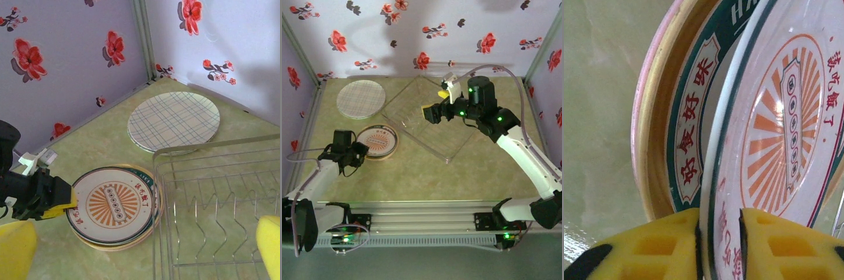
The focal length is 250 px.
The sunburst plate at pixel <790, 113>: still ahead of the fingertips after they advance 10 centimetres in the direction they face?
a. No b. Yes
Answer: a.
For alignment with the green-rimmed plate at pixel <691, 120>, how should the TCP move sideways and vertically in the tool frame?
a. left: 1 centimetre and up: 2 centimetres b. left: 1 centimetre and down: 2 centimetres
Answer: a.
Lateral shift needed to align the end effector with the sunburst plate at pixel <790, 113>?
a. right: 4 centimetres b. left: 4 centimetres
Answer: a.
